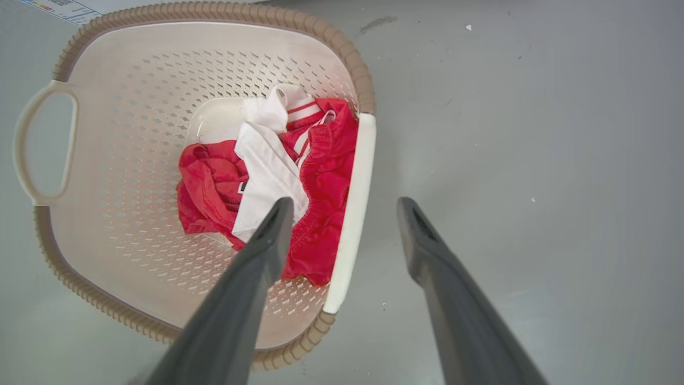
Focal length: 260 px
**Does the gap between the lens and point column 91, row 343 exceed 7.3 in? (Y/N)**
Y.

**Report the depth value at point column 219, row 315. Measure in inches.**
2.6 in.

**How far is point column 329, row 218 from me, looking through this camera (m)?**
0.262 m.

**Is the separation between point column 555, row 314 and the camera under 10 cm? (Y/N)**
N.

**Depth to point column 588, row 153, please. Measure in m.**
0.260 m.

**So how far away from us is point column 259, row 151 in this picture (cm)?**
27.3 cm.

